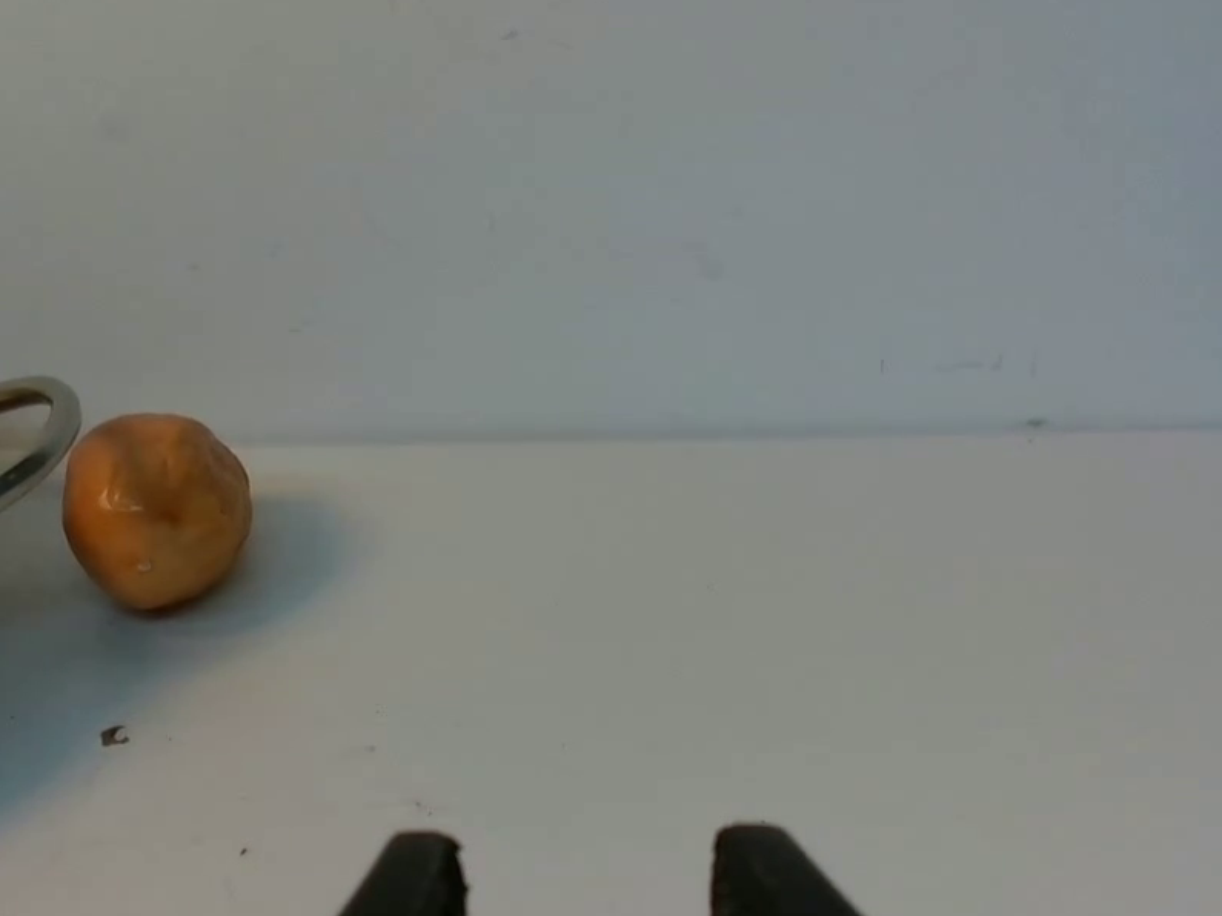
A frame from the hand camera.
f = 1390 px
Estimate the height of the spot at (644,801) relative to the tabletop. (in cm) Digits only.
0.0
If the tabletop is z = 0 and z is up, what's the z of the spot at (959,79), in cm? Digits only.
14.1
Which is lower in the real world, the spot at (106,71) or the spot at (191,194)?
spot at (191,194)
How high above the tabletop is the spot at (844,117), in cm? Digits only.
12.9
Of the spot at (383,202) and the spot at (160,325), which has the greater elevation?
spot at (383,202)
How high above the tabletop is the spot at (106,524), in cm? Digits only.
4.4
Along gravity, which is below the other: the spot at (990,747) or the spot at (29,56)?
spot at (990,747)
